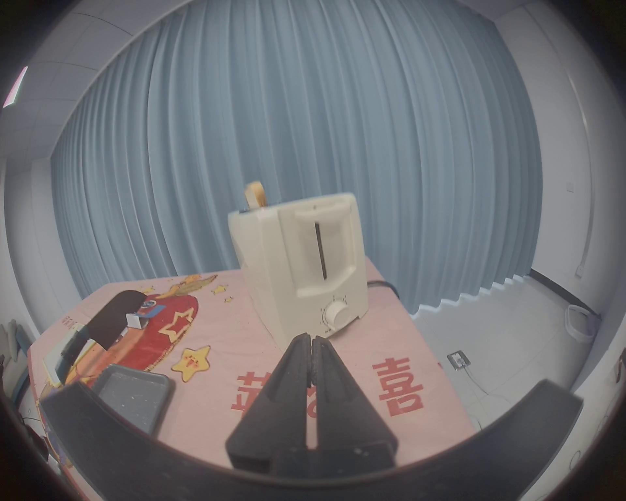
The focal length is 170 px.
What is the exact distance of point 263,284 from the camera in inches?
6.19

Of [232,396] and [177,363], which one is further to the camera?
[177,363]

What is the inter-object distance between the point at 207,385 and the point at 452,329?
139.7cm

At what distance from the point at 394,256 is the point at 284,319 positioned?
0.953 m

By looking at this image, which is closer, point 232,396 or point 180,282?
point 232,396

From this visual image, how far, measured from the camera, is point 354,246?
18.7 cm

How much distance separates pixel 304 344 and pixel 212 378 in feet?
0.547

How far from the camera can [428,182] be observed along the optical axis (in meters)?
0.762

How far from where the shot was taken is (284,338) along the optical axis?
161 mm

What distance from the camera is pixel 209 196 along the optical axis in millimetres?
759

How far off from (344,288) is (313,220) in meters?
0.083

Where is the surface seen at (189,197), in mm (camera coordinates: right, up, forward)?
(-676, 289, 776)

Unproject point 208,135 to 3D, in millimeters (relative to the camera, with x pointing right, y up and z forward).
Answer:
(-511, 559, 643)

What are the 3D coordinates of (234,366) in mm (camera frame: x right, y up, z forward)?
(-94, -139, 166)

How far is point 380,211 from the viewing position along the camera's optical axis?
2.751ft

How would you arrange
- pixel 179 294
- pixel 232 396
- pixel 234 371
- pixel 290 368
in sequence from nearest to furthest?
pixel 290 368, pixel 232 396, pixel 234 371, pixel 179 294

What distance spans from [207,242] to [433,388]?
1091 mm

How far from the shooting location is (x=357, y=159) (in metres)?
0.678

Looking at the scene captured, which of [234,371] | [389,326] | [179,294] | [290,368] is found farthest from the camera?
[179,294]

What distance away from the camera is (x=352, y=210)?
17.7 centimetres

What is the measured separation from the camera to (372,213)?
33.07 inches

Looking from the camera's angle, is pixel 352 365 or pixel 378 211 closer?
pixel 352 365

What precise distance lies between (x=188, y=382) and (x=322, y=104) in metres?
0.932
